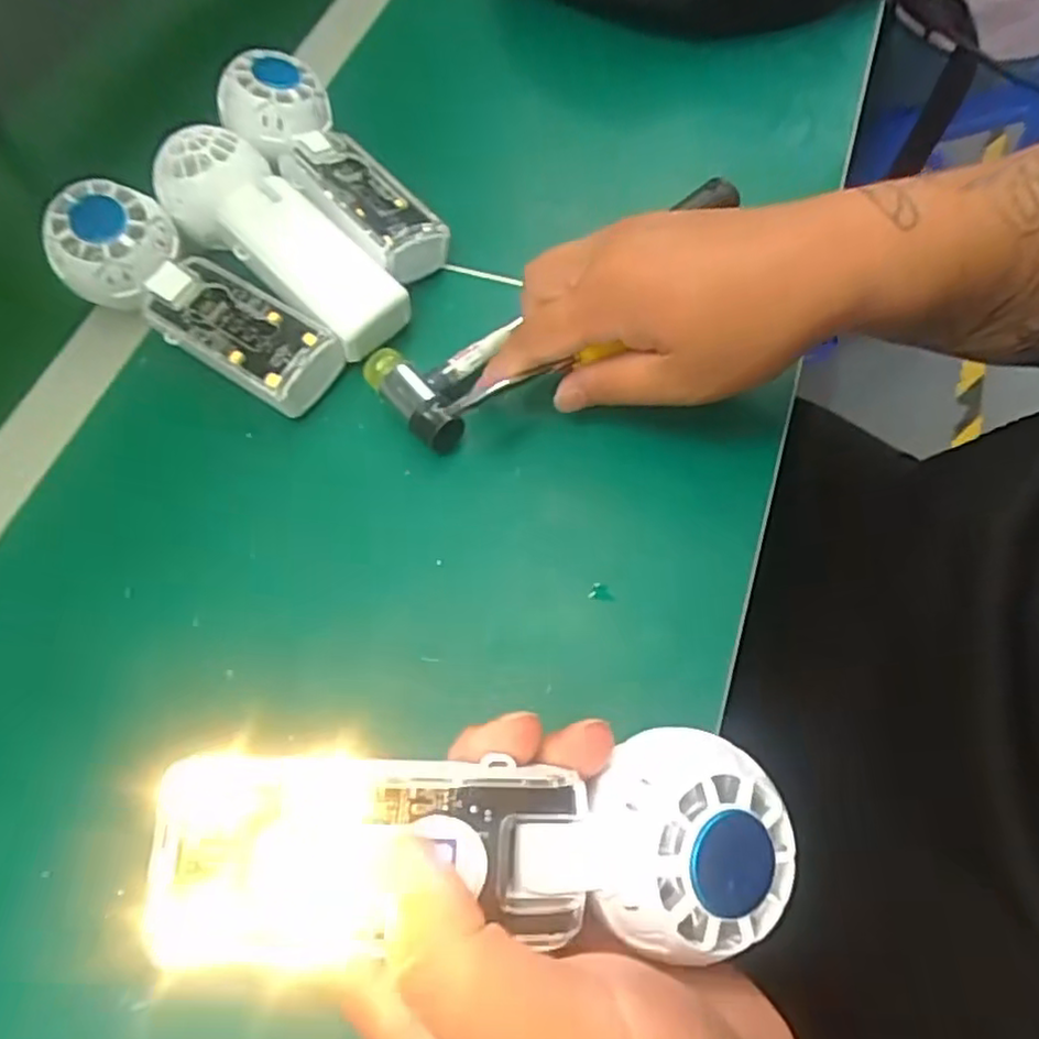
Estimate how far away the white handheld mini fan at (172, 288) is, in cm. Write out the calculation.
Opposite edges: (46, 207), (338, 377)
Actual size ~ 17.6 cm
Size in the image = sqrt((338 - 46)**2 + (377 - 207)**2) = 338 px
Focal length ~ 720 px
Depth = focal length * actual size / size in the image = 720 * 17.6 / 338 = 37.5 cm
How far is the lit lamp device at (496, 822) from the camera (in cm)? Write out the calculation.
Opposite edges: (150, 850), (797, 850)
Actual size ~ 17.4 cm
Size in the image = 797 - 150 = 647 px
Depth = focal length * actual size / size in the image = 720 * 17.4 / 647 = 19.4 cm
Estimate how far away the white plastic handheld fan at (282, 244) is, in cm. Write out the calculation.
Opposite edges: (165, 140), (383, 344)
Actual size ~ 16.1 cm
Size in the image = sqrt((383 - 165)**2 + (344 - 140)**2) = 299 px
Depth = focal length * actual size / size in the image = 720 * 16.1 / 299 = 38.8 cm
